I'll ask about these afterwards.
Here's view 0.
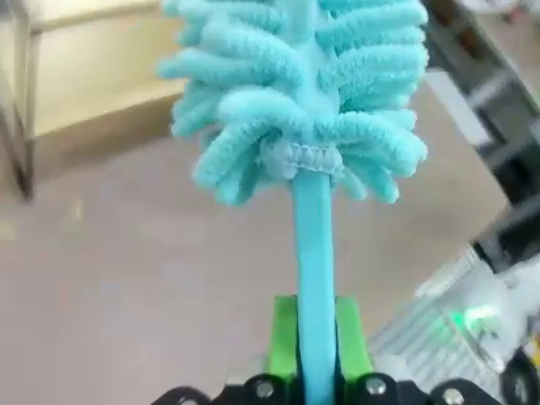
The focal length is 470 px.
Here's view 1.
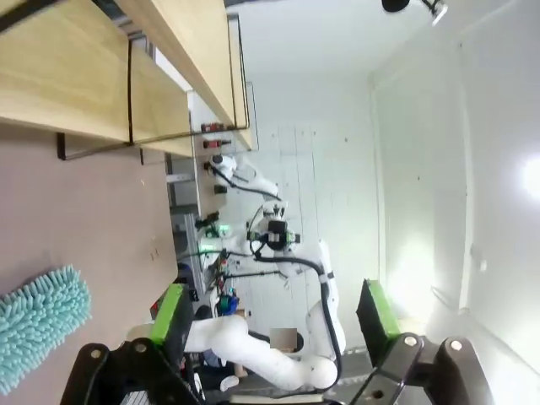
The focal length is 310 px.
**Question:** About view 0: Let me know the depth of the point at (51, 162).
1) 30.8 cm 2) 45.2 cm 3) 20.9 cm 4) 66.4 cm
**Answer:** 4) 66.4 cm

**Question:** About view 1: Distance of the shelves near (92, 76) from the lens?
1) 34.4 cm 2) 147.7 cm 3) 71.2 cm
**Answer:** 1) 34.4 cm

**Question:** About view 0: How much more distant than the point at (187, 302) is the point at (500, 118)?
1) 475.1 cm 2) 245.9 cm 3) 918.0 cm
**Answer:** 2) 245.9 cm

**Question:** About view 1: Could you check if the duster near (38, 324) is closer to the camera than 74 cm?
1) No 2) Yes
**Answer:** 2) Yes

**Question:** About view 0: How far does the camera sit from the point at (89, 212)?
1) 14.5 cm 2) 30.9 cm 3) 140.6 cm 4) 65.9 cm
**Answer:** 4) 65.9 cm

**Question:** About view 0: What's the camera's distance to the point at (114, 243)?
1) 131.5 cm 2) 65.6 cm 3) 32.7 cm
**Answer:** 2) 65.6 cm

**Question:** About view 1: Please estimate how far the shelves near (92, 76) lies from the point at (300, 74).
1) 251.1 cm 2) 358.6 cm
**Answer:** 2) 358.6 cm

